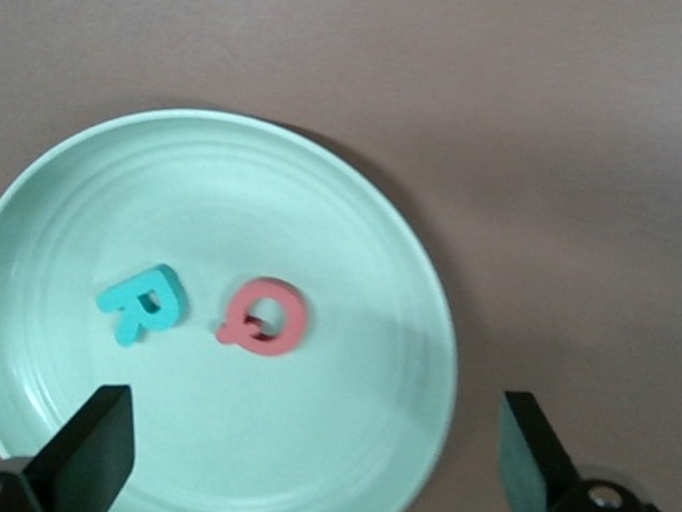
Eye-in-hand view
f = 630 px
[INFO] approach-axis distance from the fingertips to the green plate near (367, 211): 7.9 cm.
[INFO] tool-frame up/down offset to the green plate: 4.6 cm up.
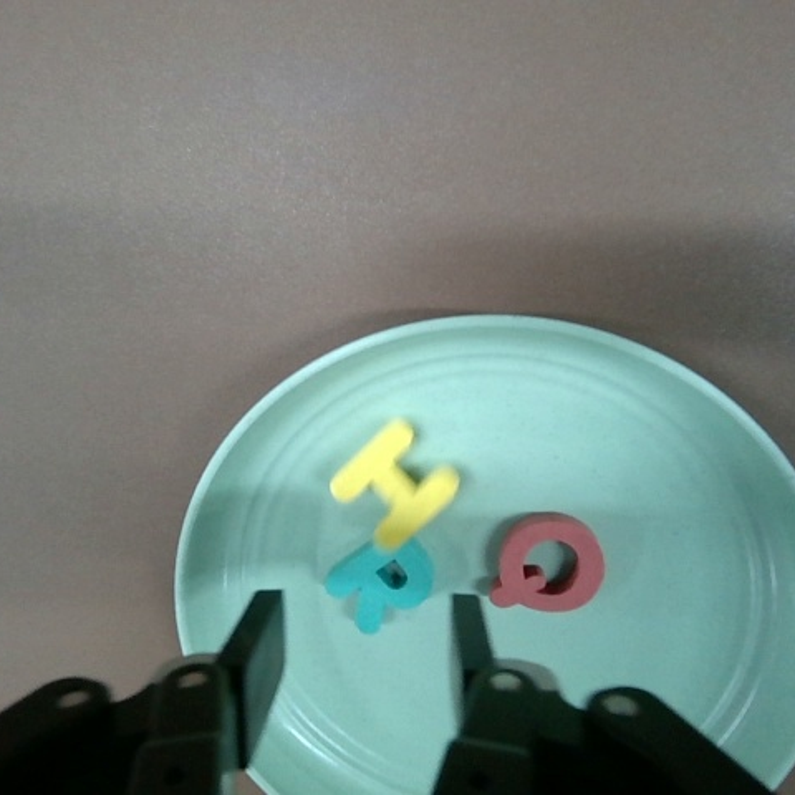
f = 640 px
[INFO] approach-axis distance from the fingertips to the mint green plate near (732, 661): 3.8 cm.
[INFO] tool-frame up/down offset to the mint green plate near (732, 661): 2.4 cm down.
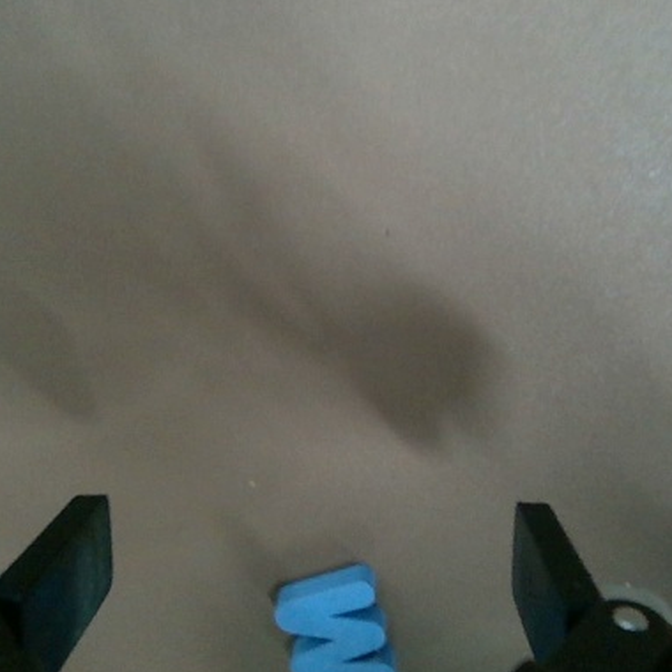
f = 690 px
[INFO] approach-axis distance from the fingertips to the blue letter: 3.7 cm.
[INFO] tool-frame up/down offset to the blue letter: 5.2 cm down.
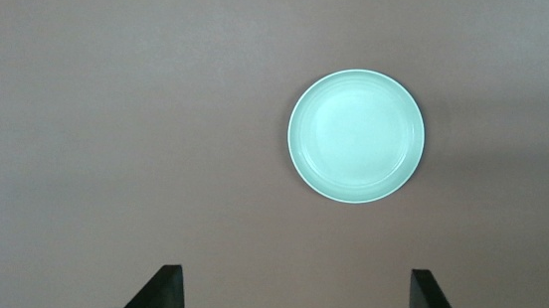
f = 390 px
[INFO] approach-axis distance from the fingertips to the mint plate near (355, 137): 42.8 cm.
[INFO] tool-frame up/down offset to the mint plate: 3.2 cm up.
